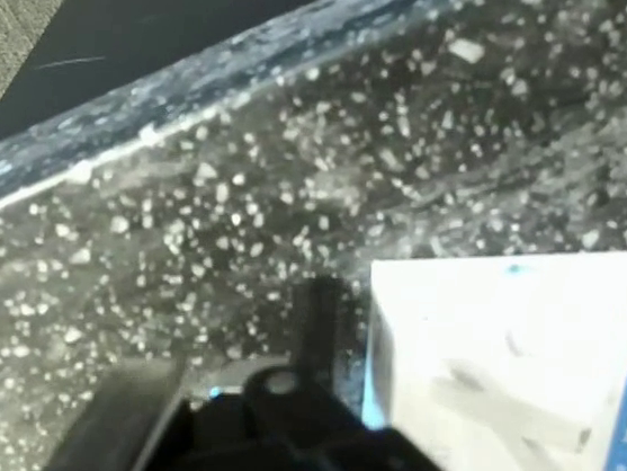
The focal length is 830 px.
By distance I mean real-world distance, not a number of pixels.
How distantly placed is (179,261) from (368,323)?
0.040 m

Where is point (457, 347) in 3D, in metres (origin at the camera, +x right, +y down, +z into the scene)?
(0.027, 0.021, 0.151)

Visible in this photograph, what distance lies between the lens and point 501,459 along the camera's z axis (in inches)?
6.30

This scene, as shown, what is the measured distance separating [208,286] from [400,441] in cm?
7.4

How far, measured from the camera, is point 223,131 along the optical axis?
153mm

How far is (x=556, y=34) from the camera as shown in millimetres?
149

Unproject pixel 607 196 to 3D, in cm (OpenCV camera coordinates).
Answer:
(5.9, -0.8, 16.3)

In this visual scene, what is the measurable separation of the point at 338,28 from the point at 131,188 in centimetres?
4.9

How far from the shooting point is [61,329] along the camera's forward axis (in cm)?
16.8

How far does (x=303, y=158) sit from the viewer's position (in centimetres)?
15.6

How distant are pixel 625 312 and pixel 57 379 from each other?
0.113 m

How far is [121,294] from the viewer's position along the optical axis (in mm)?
166

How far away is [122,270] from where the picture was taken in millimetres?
164

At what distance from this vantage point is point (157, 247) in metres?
0.162

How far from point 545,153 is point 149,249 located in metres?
0.079

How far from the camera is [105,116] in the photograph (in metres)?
0.170

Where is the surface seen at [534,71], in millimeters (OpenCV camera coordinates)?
(41, -30, 151)
